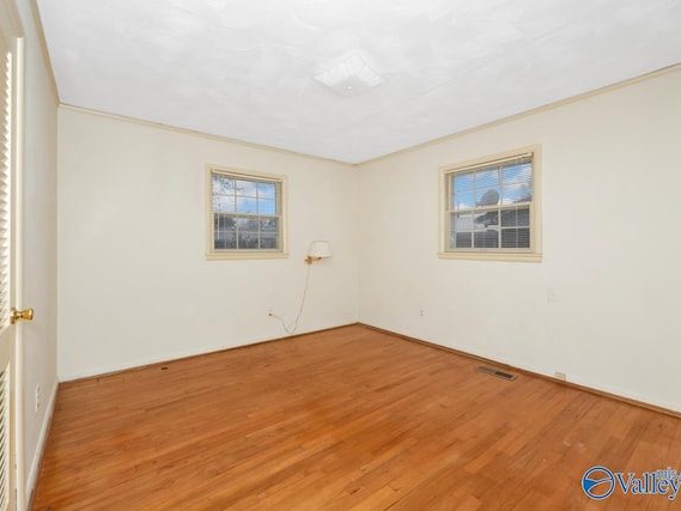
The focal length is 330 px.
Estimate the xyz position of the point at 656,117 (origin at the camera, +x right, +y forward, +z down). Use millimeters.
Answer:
(2517, 2786, -1103)

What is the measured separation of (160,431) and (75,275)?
6.08ft

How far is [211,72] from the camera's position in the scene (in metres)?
2.54

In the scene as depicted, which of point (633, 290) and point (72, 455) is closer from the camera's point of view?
point (72, 455)

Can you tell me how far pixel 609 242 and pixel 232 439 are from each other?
3433 millimetres

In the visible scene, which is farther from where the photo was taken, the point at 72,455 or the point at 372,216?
the point at 372,216

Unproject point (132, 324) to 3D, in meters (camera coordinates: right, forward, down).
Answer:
(-2.21, 3.38, 0.73)

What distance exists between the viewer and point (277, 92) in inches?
115

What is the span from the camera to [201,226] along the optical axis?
3.85 m

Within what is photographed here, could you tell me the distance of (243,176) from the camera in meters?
4.24

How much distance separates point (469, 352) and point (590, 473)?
198 cm

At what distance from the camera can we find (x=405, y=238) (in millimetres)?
4721

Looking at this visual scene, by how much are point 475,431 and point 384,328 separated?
269 centimetres

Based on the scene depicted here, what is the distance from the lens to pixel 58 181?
116 inches

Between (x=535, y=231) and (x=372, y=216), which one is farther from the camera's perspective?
(x=372, y=216)

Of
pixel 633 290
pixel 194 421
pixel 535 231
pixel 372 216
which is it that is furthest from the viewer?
pixel 372 216

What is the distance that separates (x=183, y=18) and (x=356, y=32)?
1.07m

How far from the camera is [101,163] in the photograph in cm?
320

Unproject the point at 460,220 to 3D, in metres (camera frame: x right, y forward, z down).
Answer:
(1.47, 4.20, -0.43)

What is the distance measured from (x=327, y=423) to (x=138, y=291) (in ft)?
8.00

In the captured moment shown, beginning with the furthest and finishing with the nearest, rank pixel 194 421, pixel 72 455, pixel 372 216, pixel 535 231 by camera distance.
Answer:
pixel 372 216 > pixel 535 231 > pixel 194 421 > pixel 72 455

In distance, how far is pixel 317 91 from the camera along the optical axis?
9.56ft

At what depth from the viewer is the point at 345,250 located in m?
5.34
